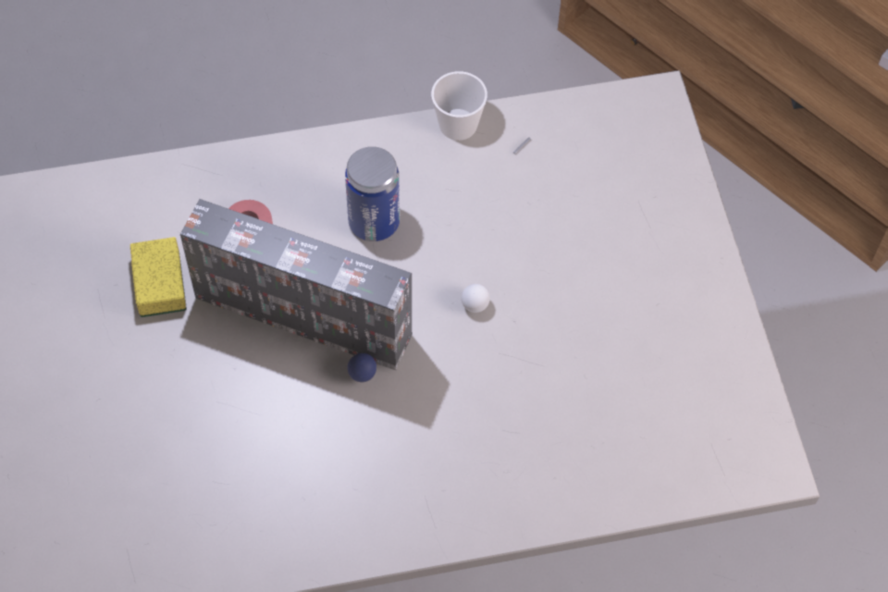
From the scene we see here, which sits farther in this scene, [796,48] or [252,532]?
[796,48]

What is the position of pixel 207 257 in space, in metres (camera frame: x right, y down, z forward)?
(-0.313, -0.051, 2.211)

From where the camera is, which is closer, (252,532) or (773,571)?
(252,532)

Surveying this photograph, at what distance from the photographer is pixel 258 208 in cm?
238.6

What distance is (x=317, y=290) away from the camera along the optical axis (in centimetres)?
217.0

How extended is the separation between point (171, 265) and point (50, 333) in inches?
7.52

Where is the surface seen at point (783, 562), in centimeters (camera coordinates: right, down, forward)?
(63.0, 49.5, 309.4)

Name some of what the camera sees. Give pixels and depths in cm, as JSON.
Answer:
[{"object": "jar", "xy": [373, 193], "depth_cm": 227.4}, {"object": "box", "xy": [299, 283], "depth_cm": 217.2}]

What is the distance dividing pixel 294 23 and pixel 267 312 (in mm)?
1538

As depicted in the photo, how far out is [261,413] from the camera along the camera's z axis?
2.252 m

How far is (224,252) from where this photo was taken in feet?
7.145

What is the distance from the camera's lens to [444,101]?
2.468 metres

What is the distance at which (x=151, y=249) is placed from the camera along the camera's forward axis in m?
2.328

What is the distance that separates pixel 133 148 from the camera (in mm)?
3520

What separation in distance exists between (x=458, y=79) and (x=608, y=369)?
0.490 meters

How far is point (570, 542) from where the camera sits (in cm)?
217.0

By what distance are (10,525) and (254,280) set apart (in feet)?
1.472

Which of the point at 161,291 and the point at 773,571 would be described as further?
the point at 773,571
